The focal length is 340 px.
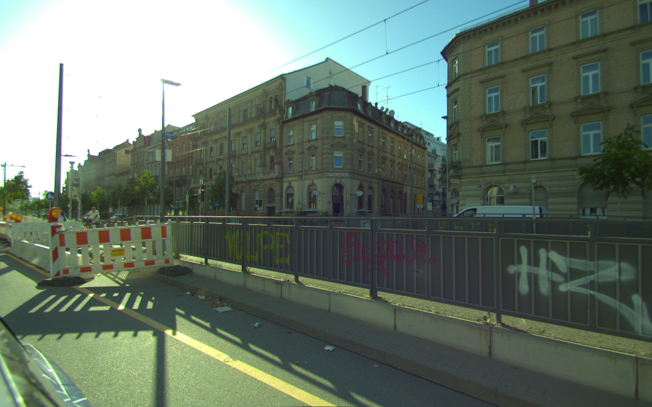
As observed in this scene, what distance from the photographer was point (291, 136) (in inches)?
1695

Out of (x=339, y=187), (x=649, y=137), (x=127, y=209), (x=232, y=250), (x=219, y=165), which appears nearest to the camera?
(x=232, y=250)

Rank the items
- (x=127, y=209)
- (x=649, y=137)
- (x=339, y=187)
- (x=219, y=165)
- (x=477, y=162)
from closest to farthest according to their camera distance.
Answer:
(x=649, y=137)
(x=477, y=162)
(x=339, y=187)
(x=219, y=165)
(x=127, y=209)

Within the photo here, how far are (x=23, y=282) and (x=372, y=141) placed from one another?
39.1 meters

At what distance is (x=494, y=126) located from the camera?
84.5 ft

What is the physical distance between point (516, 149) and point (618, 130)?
5.64 m

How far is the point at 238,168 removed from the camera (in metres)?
51.1

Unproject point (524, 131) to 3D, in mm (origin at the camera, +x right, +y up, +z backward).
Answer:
(14664, 4977, -24408)

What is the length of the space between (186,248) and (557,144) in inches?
984

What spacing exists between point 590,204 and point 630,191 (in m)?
3.47

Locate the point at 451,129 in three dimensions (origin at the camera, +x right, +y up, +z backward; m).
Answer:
(11.24, 6.15, -29.21)

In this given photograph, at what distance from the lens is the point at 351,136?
38699 mm

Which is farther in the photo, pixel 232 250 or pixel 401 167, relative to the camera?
pixel 401 167

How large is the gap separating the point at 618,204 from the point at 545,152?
808cm

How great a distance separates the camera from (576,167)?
2219cm

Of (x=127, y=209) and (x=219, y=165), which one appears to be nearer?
(x=219, y=165)

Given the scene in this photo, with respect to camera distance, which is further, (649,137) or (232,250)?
(649,137)

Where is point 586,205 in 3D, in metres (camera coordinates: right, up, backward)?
(17.32, -0.22, -22.11)

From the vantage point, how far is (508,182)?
984 inches

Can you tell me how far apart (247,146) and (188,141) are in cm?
1951

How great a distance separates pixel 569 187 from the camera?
22415mm

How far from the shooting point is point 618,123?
2085cm

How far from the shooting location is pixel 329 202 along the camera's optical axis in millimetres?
37789
